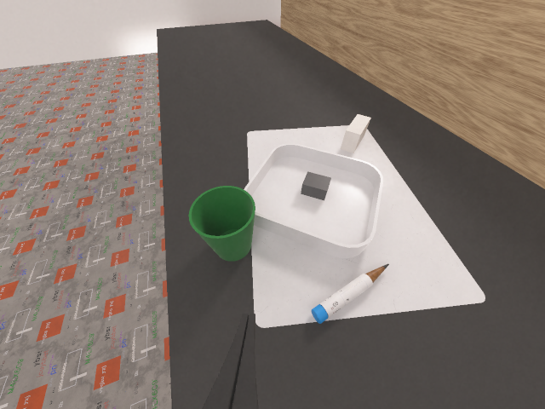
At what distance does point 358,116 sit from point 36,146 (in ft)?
8.96

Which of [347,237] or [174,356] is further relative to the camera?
[347,237]

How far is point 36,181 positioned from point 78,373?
59.51 inches

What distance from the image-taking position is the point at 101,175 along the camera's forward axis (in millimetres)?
1615

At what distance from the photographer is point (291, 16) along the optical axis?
1.21 metres

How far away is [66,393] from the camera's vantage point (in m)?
0.82

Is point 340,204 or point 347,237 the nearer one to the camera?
point 347,237

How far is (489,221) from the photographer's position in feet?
1.10

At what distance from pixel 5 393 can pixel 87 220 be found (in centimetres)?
84.9

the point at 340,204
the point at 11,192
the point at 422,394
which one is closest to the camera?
the point at 422,394

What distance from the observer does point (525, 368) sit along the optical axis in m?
0.22

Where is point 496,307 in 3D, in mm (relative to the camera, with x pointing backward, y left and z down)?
(-255, -278, 128)

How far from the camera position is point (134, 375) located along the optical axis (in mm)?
853

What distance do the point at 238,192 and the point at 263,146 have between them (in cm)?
23.1

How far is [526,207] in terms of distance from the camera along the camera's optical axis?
0.35 metres

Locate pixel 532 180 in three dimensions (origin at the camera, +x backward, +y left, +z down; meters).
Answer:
(-0.459, -0.582, -0.054)

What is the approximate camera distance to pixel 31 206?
4.656ft
